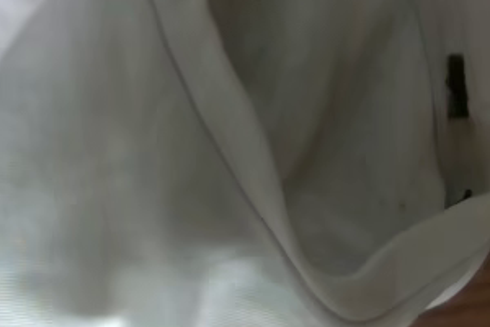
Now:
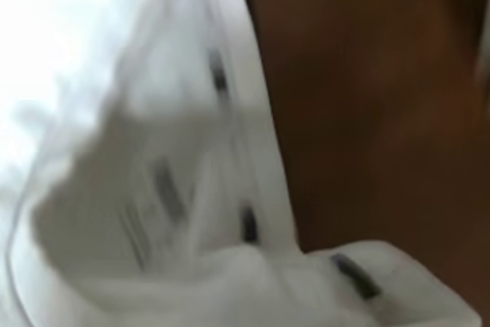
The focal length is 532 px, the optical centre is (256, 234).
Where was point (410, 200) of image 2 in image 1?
out of view
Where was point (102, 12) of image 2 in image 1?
out of view
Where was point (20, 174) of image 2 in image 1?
out of view
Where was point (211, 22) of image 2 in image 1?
out of view
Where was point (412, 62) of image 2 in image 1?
out of view
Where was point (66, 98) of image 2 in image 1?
out of view
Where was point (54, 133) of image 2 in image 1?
out of view
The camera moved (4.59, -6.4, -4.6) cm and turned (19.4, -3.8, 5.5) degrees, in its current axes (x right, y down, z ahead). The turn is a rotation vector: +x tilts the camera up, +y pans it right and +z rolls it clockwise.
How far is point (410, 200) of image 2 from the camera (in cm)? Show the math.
Match in image 1: out of view, so can't triangulate
Depth by eye ≈ 18.0 cm
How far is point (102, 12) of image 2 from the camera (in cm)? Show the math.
Match in image 1: out of view, so can't triangulate
Depth by eye ≈ 18.1 cm
